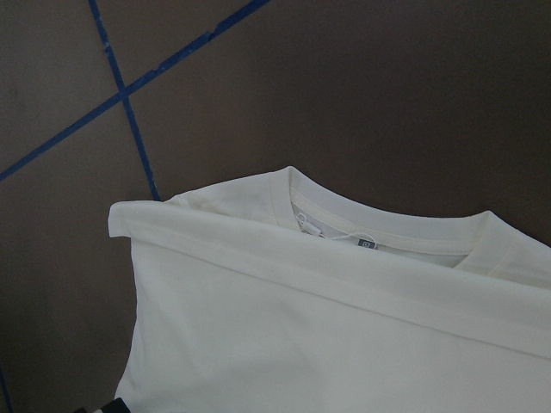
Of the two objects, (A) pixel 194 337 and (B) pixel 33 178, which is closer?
(A) pixel 194 337

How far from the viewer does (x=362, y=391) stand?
34.6 cm

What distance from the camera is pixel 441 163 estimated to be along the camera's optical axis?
0.308m

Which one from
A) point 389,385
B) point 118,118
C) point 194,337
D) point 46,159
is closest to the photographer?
point 389,385

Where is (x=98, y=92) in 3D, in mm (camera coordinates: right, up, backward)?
(-204, 130, -457)

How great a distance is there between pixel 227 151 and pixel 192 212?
0.073m

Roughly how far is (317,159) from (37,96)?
386 mm

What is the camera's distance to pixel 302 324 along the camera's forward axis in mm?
367

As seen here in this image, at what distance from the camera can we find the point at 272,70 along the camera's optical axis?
363 millimetres

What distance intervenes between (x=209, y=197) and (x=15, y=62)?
0.351 meters

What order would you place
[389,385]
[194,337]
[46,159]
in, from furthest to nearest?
1. [46,159]
2. [194,337]
3. [389,385]

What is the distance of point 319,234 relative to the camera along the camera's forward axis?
13.97 inches

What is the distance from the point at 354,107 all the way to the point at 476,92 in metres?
0.092

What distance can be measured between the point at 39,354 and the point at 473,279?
1.788ft

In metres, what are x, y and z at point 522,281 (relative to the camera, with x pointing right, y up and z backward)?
(0.179, -0.056, -0.289)

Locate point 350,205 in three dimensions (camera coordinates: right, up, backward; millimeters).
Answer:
(63, 0, -340)

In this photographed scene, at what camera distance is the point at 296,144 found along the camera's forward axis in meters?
0.358

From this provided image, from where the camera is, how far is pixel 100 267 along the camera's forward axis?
1.555 ft

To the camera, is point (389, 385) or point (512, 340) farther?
point (389, 385)

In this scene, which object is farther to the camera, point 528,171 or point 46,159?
point 46,159

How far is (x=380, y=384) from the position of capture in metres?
0.340

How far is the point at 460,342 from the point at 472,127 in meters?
0.166

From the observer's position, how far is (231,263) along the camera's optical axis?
1.283ft
